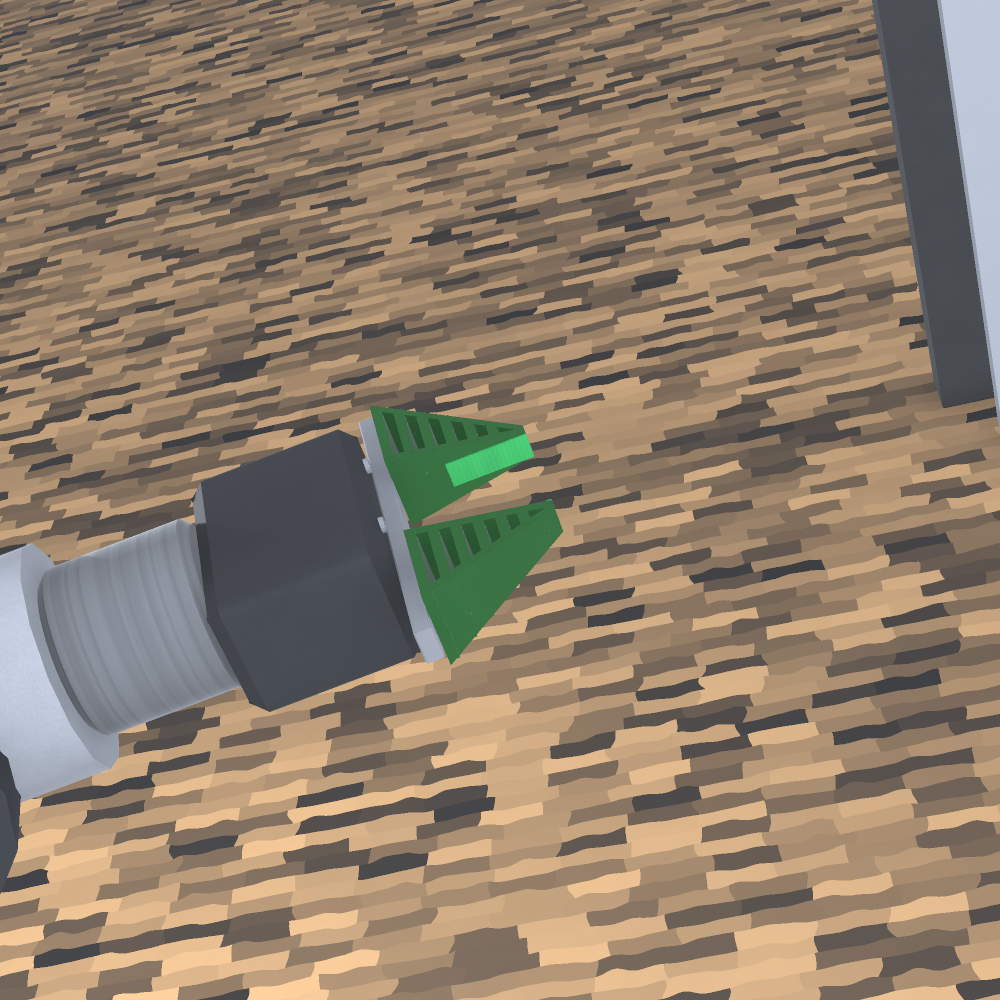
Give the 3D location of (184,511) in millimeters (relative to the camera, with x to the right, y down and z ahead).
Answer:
(-418, 15, 2776)

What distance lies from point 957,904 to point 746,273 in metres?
1.234

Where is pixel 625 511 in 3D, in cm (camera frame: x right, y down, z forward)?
(15.1, 1.4, 251.9)

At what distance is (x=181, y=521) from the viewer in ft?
2.153

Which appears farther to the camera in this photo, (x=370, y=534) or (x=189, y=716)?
(x=189, y=716)

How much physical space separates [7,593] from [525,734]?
5.322 feet

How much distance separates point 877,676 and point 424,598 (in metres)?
1.618

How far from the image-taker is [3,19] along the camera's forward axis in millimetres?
4695

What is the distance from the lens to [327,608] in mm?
623

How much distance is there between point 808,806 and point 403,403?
1.026 metres

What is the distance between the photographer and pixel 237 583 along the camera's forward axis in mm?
625

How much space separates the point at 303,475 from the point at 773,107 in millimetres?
2780

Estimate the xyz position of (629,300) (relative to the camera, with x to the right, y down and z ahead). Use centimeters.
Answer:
(18.1, -27.9, 293.6)

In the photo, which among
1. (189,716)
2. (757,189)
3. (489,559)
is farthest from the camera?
(757,189)

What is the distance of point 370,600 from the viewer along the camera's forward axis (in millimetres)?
624

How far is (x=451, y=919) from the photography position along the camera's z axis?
2032mm

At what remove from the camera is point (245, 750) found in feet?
7.638

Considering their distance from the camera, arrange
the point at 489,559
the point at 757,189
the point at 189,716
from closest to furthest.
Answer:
the point at 489,559 < the point at 189,716 < the point at 757,189

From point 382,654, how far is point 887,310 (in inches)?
86.39

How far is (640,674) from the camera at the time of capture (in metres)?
2.263

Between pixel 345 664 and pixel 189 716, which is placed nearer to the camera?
pixel 345 664

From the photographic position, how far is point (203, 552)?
25.55 inches
